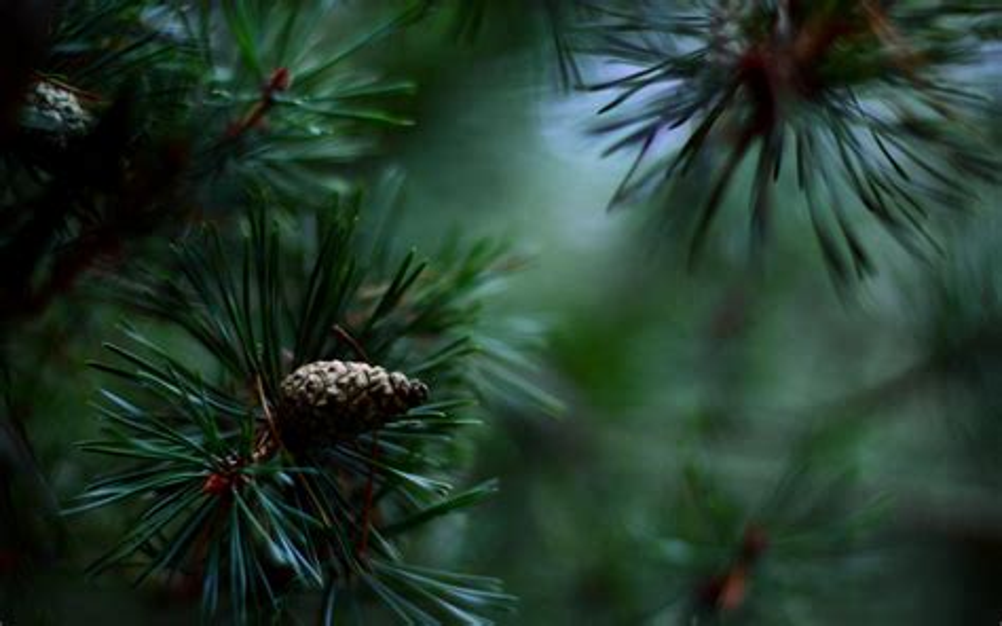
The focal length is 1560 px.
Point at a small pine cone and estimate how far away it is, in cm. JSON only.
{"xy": [341, 402], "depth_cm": 41.6}
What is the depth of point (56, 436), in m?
0.522
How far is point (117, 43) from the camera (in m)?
0.453
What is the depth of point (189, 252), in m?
0.440
